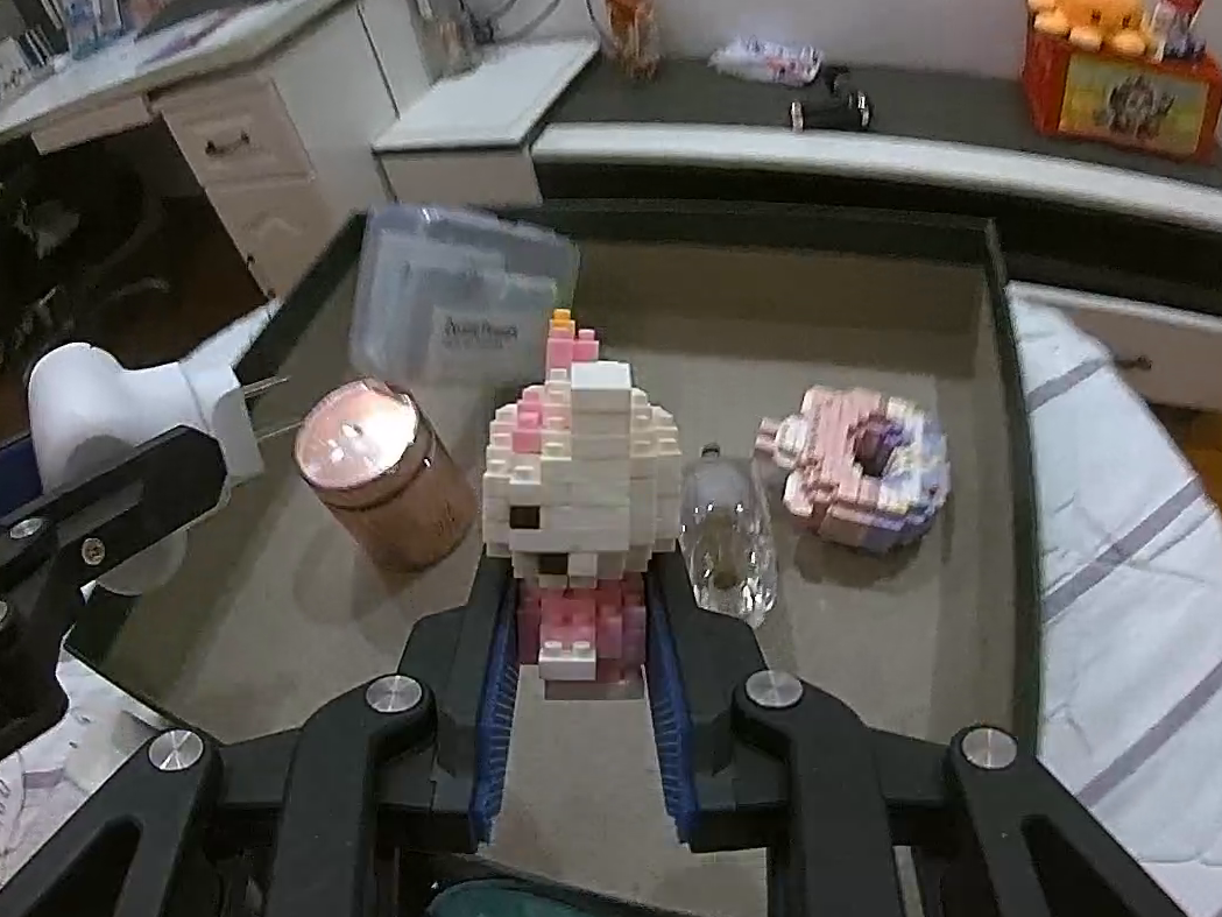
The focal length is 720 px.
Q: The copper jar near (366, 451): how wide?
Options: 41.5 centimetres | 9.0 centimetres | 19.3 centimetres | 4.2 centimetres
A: 4.2 centimetres
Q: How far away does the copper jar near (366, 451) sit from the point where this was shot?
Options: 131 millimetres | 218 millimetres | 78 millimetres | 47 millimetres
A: 218 millimetres
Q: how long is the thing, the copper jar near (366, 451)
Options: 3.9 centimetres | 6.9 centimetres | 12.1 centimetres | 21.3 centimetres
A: 6.9 centimetres
